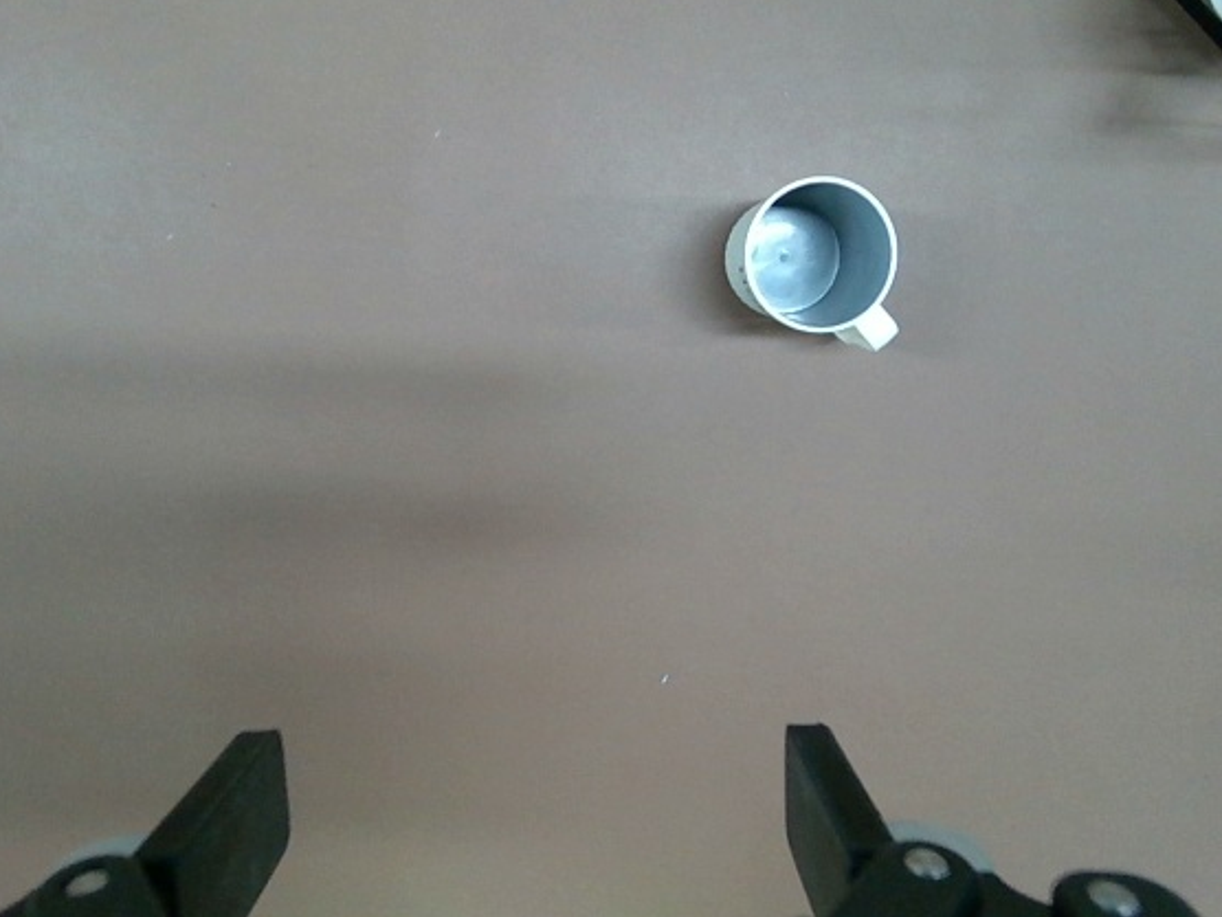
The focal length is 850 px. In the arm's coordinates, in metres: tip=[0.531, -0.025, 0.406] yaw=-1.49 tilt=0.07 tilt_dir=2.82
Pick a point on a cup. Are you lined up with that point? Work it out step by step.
Cup: pixel (812, 251)
Spot straight below the gripper: (587, 412)
Error right in the picture: about 0.143 m
Error up in the picture: about 0.103 m
Picture right, in the arm's axes = (cos(yaw), sin(yaw)) = (cos(-1.49), sin(-1.49)) = (0.081, -0.997)
Picture up, in the arm's axes = (-sin(yaw), cos(yaw)) = (0.997, 0.081)
Move = error right * picture right + error up * picture up = 0.143 * (0.081, -0.997) + 0.103 * (0.997, 0.081) = (0.114, -0.134) m
Goal = tip + move = (0.531, -0.025) + (0.114, -0.134) = (0.645, -0.159) m
Distance to move = sqrt(0.114^2 + (-0.134)^2) = 0.176 m
Lined up (within 0.02 m)? 0.176 >= 0.02, so no
